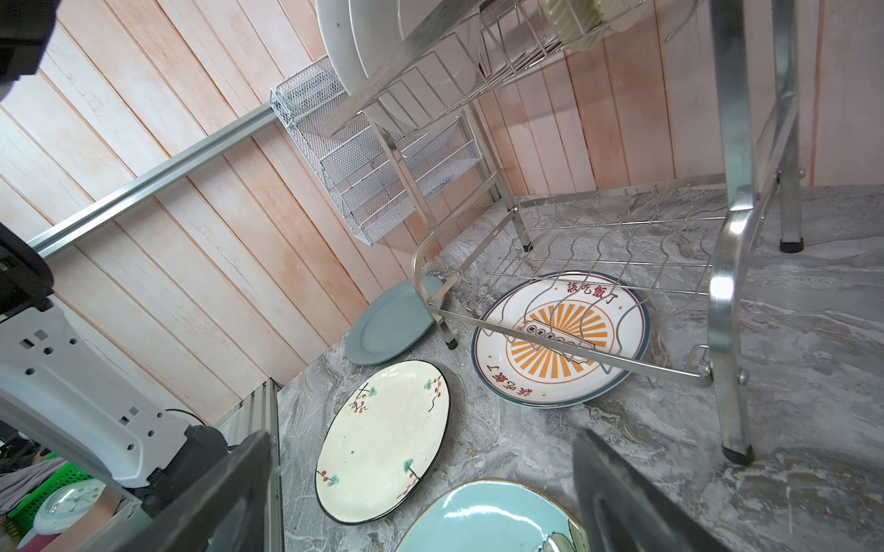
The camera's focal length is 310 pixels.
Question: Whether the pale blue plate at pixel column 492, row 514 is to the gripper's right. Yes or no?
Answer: Yes

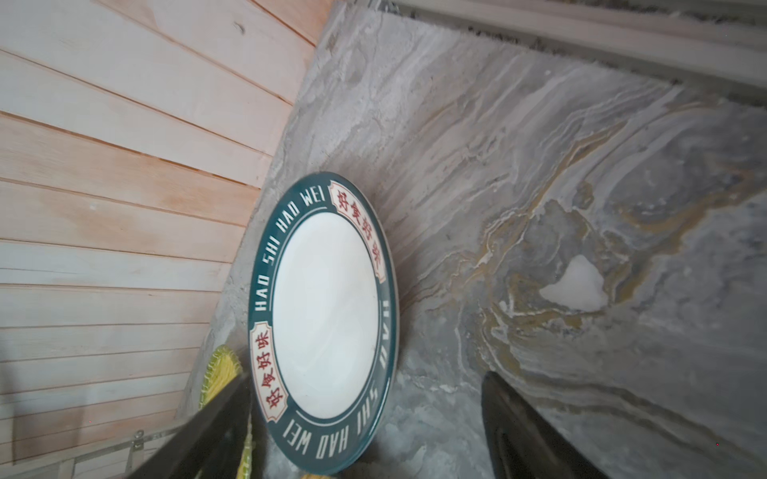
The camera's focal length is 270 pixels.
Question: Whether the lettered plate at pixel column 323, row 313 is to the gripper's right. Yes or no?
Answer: No

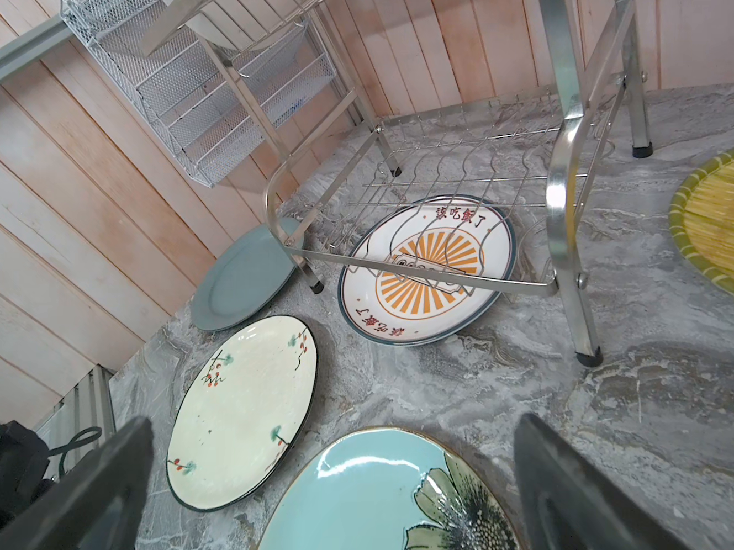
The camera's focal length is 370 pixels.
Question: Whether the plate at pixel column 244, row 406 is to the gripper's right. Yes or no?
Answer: No

